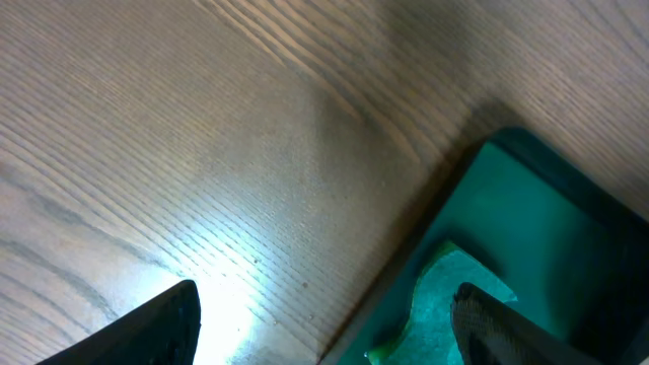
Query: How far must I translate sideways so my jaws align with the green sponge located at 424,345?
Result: right: 0.076 m
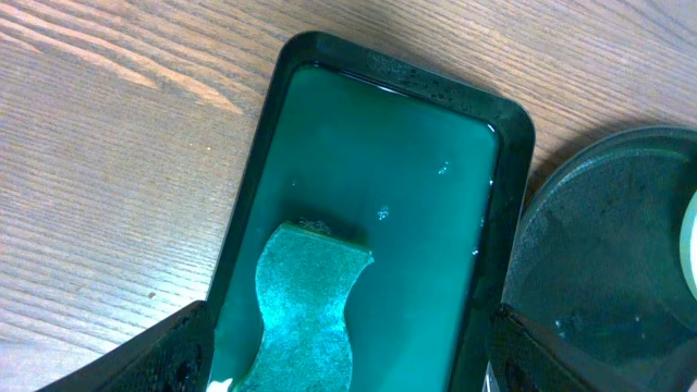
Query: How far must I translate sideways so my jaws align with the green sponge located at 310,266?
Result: left: 0.025 m
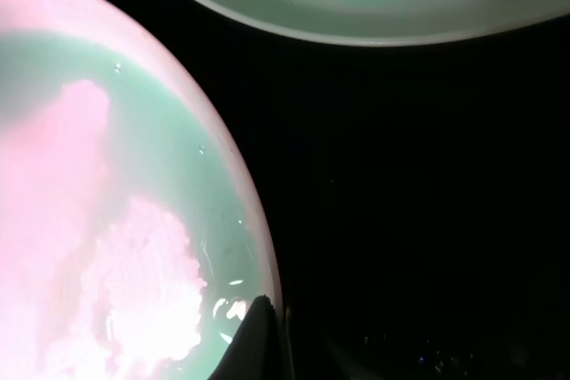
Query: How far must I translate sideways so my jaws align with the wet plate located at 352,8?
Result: right: 0.021 m
